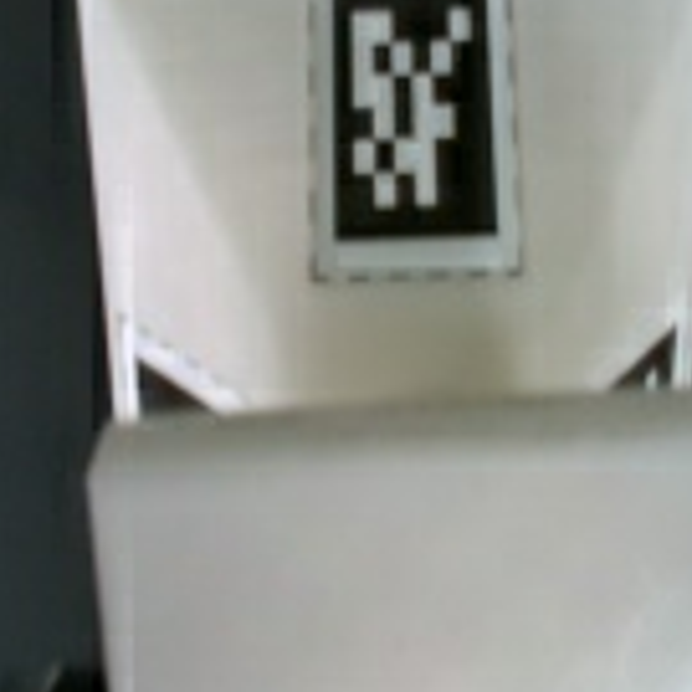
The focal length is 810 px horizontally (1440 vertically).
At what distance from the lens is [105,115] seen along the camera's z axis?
0.111 meters

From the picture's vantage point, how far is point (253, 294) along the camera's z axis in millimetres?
112

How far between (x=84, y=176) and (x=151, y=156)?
0.017 m

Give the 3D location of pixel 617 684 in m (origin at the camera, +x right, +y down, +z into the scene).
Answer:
(0.029, 0.020, 0.086)

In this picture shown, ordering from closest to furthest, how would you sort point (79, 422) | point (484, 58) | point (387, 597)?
point (387, 597) < point (484, 58) < point (79, 422)

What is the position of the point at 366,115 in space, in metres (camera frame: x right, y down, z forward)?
(0.003, -0.018, 0.109)

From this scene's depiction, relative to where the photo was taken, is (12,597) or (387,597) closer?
(387,597)

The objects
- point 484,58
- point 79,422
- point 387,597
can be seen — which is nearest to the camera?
point 387,597

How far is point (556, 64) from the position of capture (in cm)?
10.9

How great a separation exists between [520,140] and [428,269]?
0.64 inches

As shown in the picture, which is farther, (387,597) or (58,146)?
(58,146)

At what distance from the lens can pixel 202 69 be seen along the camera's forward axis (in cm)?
10.9

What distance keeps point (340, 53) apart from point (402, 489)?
1.64 inches

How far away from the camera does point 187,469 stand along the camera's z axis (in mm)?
82

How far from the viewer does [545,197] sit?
111 millimetres

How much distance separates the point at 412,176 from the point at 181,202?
32 millimetres

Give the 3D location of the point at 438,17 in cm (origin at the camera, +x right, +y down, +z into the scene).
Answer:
(1.3, -2.5, 10.9)

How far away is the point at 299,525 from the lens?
0.082 m

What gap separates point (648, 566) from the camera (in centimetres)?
8.3

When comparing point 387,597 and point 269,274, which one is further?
point 269,274

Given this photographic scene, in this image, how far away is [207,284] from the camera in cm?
11.2

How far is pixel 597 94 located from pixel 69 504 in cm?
9.0
